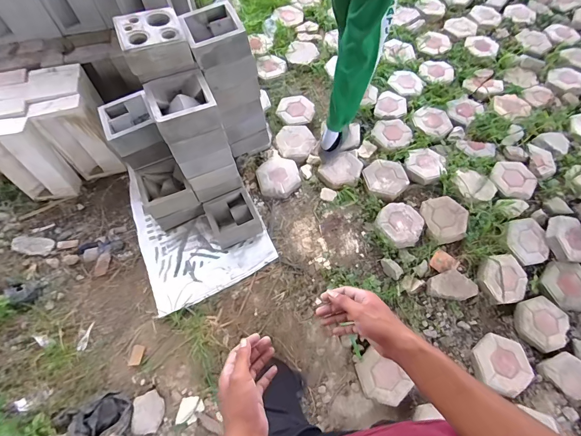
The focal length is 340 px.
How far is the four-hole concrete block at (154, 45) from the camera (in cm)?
115.7
